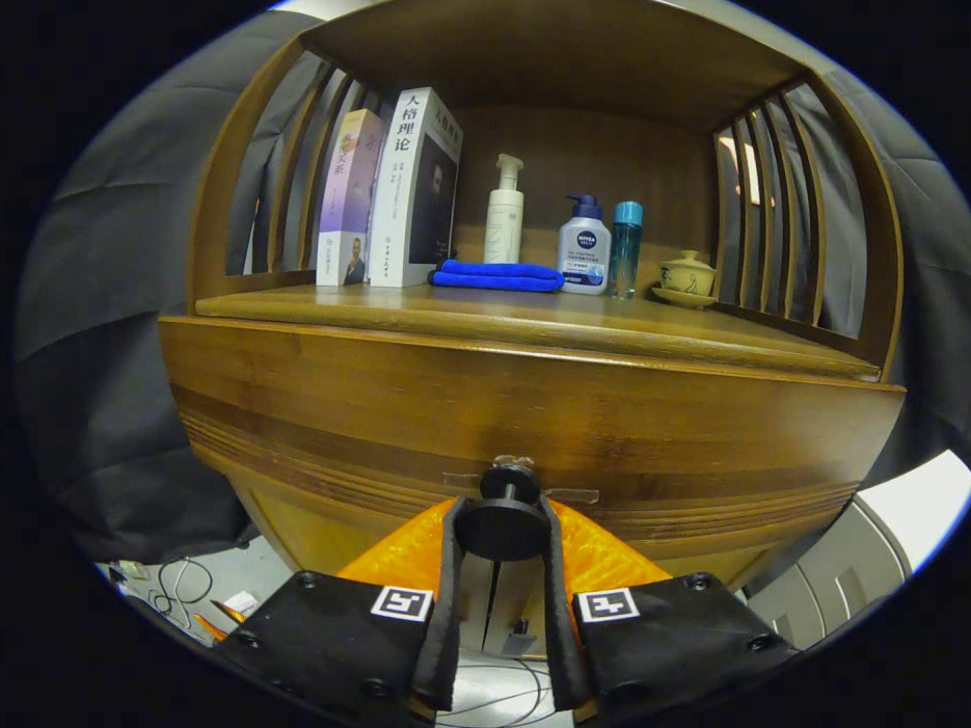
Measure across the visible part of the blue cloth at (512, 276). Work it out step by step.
True size ≈ 13.5 cm
Endpoints: (434, 271), (563, 280)
Apparent size = √((563 − 434)² + (280 − 271)²) = 129 px
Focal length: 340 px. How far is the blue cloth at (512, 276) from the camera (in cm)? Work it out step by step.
Depth = focal length × true size ÷ apparent size = 340 × 13.5 ÷ 129 = 35.6 cm
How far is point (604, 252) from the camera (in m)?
0.369
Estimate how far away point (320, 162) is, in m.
0.273
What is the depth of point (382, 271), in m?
0.302
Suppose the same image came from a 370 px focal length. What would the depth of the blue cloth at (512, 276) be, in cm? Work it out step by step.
Depth = focal length × true size ÷ apparent size = 370 × 13.5 ÷ 129 = 38.7 cm
